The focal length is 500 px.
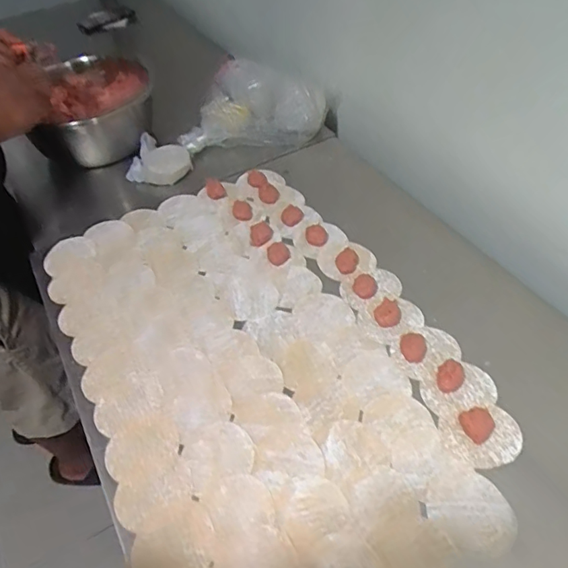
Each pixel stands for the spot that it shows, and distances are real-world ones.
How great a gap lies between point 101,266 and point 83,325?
0.415 feet

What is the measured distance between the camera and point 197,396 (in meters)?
0.626

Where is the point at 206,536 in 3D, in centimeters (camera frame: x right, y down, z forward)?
(-8.0, 26.0, 51.1)

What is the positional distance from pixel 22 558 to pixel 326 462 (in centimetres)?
124.8

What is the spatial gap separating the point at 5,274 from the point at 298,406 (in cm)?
56.8

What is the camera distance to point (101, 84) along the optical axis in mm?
1014

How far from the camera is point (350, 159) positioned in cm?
102.5

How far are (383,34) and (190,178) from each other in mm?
453

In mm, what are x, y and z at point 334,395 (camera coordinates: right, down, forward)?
(61, 137, 610)

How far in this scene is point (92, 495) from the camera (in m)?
1.344

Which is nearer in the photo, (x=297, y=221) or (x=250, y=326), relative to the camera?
(x=250, y=326)

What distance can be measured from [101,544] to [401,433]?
108.1cm

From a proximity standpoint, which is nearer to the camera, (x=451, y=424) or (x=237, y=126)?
(x=451, y=424)

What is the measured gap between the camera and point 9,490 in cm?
141.1

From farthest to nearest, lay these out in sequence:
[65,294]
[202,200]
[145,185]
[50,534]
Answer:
[50,534]
[145,185]
[202,200]
[65,294]

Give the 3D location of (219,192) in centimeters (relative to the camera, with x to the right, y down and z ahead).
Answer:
(-11.5, -16.3, 88.7)

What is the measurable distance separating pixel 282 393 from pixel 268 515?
0.145m

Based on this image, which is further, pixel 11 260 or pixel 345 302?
pixel 11 260

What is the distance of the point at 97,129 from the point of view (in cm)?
92.1

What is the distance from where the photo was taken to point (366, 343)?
657 mm

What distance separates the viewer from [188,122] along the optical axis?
1.032 metres

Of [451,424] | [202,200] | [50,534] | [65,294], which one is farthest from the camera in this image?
[50,534]

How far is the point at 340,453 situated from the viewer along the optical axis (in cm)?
55.9
